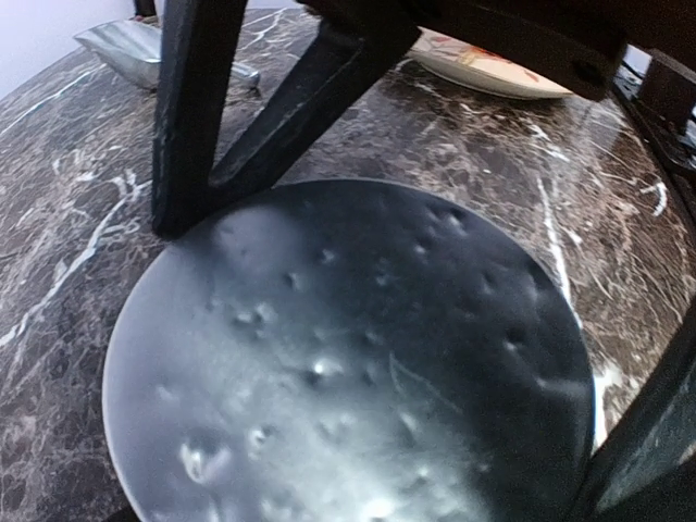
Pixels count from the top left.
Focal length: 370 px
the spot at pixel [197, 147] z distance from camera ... 6 centimetres
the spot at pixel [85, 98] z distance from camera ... 27 centimetres
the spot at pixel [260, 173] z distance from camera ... 8 centimetres
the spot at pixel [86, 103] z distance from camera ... 26 centimetres
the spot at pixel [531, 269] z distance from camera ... 7 centimetres
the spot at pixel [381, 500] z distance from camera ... 4 centimetres
